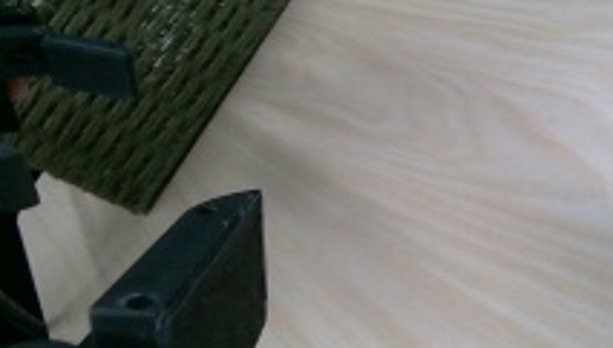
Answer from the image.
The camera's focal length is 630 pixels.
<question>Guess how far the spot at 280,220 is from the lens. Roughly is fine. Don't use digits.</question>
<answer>Thirteen inches</answer>
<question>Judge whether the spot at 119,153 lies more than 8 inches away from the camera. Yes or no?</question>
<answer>Yes</answer>
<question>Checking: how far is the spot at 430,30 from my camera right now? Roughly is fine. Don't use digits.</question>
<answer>Twelve inches</answer>
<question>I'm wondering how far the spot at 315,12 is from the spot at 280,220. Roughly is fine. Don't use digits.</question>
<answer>Six inches</answer>
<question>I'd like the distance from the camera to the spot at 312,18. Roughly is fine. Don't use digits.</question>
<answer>Sixteen inches</answer>
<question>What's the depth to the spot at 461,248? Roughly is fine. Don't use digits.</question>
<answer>Nine inches</answer>
